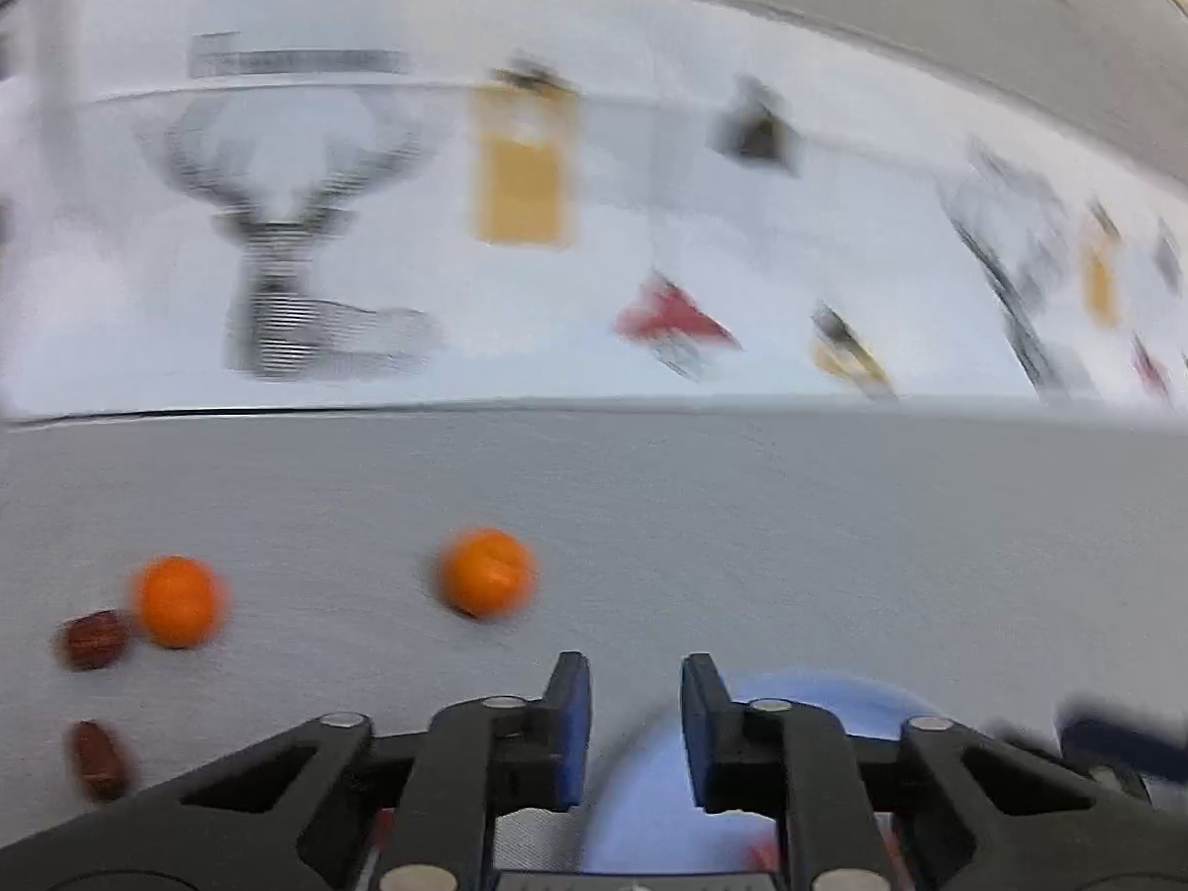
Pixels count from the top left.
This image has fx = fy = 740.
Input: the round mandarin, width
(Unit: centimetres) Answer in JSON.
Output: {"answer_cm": 4.5}
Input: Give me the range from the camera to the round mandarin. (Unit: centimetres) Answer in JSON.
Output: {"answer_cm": 30.2}
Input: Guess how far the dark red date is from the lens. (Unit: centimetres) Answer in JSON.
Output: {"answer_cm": 22.5}
